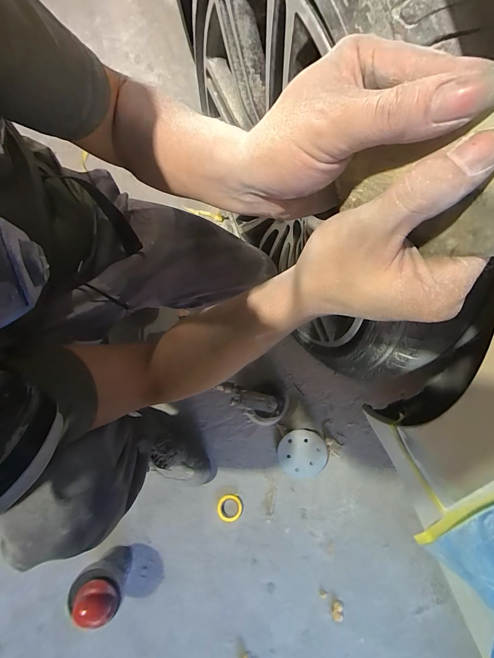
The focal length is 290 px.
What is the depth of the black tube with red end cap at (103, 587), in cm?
61.0
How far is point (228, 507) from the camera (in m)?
0.686
